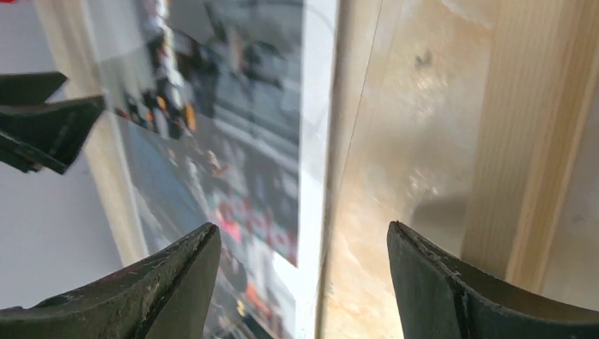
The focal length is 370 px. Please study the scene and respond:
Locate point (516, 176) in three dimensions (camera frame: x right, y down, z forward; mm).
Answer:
(66, 2, 110)

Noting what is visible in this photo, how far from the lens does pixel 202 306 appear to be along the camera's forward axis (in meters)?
0.125

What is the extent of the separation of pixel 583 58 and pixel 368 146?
7.6 centimetres

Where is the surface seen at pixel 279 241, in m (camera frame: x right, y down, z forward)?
(-0.012, 0.043, 0.220)

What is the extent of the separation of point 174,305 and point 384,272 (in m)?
0.101

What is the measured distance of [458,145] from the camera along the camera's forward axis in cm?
12.1

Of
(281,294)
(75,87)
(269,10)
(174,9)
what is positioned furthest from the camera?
(75,87)

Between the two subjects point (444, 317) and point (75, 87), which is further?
point (75, 87)

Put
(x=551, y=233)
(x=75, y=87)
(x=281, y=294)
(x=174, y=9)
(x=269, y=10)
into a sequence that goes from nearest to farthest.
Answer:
1. (x=551, y=233)
2. (x=269, y=10)
3. (x=174, y=9)
4. (x=281, y=294)
5. (x=75, y=87)

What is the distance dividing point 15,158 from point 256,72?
0.954 ft

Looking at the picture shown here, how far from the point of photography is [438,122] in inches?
4.89

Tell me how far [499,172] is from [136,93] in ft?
0.947

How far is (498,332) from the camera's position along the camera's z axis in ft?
0.203

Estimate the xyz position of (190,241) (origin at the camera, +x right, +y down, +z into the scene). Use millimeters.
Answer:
(-35, 23, 118)

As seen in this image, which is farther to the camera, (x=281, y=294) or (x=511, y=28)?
(x=281, y=294)

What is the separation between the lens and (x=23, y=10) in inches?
20.49

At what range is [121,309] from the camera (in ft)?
0.236

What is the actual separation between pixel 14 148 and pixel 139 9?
0.586ft

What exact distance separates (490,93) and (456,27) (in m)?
0.022

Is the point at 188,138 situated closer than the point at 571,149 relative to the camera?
No

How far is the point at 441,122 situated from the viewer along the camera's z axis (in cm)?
12.3

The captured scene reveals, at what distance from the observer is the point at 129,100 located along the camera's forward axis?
33.4 cm

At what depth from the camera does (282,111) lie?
0.586ft
